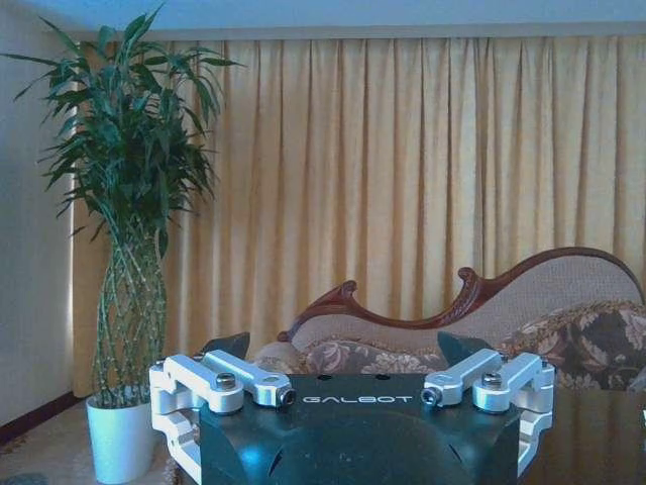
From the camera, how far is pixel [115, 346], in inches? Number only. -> 76.8
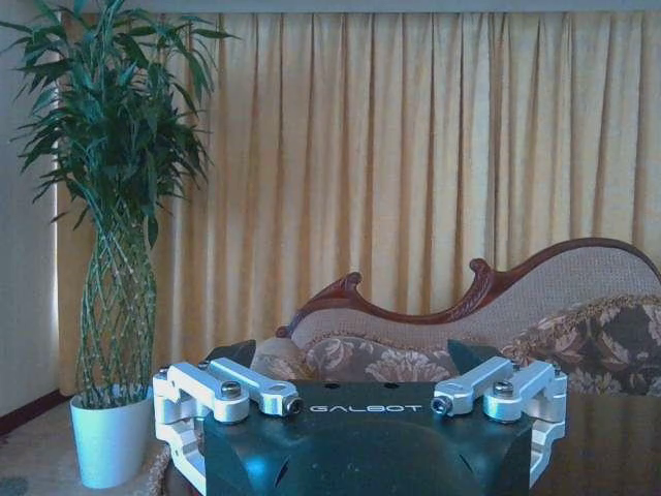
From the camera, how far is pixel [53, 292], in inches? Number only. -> 94.8
